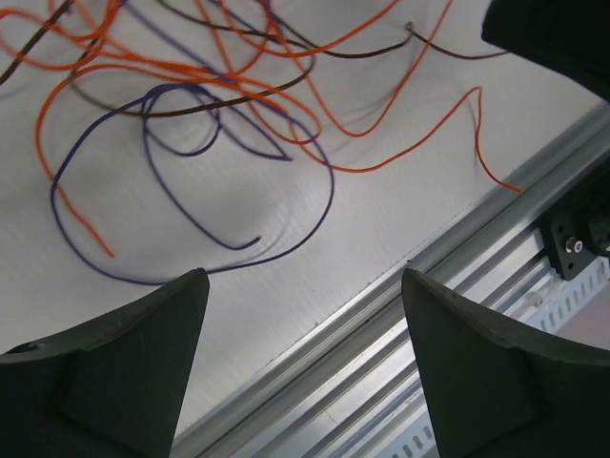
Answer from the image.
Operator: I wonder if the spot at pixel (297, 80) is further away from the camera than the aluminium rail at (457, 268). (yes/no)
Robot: no
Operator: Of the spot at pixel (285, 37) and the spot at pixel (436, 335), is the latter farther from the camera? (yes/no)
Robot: no
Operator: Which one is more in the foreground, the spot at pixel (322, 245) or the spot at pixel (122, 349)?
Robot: the spot at pixel (122, 349)
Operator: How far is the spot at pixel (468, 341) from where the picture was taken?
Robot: 9 cm
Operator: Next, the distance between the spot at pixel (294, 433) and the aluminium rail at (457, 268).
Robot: 17 cm
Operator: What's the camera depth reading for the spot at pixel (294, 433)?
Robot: 26 cm
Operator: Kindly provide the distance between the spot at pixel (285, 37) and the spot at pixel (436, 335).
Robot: 16 cm
